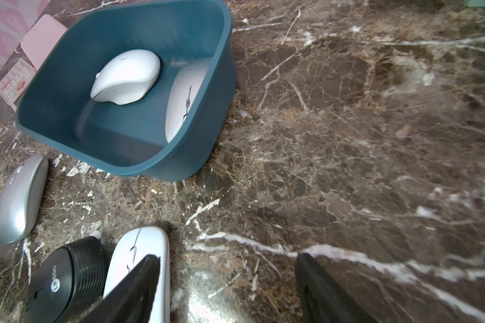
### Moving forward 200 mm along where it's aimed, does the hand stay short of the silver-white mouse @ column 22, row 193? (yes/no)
No

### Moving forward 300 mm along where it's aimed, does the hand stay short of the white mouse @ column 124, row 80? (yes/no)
No

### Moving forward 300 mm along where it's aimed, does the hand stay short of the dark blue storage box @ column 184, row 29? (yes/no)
No

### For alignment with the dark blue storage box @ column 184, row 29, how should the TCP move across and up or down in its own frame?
46 mm to the left, 120 mm up

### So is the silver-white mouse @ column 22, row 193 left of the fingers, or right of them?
Left

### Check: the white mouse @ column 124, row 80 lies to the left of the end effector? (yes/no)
Yes

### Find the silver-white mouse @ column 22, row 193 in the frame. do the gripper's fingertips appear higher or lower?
Lower

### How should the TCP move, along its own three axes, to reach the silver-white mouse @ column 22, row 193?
253 mm to the left, 45 mm down, 120 mm forward

